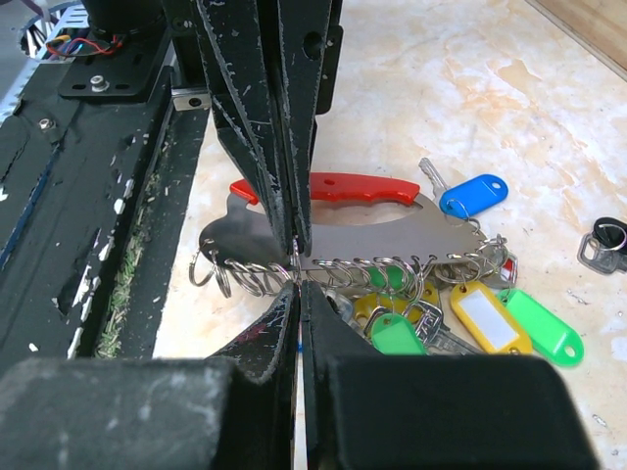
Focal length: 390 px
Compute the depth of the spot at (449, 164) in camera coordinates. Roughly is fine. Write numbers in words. twenty-six centimetres
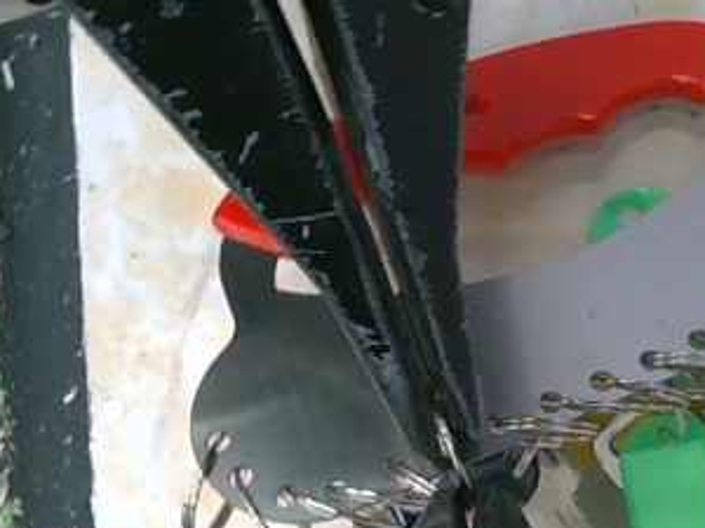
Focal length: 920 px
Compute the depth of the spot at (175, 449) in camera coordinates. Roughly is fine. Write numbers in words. twenty-two centimetres
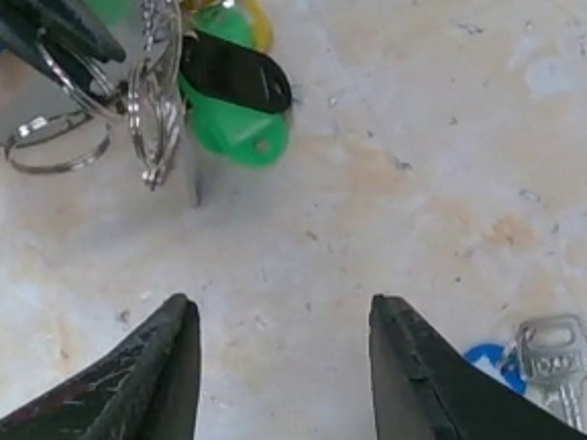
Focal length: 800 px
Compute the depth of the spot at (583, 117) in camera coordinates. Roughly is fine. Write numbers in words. twenty-six centimetres
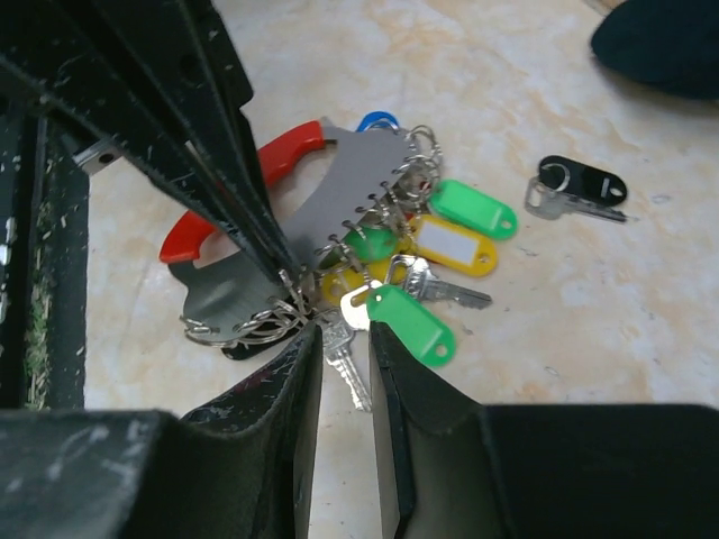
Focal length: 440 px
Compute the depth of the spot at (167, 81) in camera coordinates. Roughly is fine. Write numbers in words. thirteen centimetres
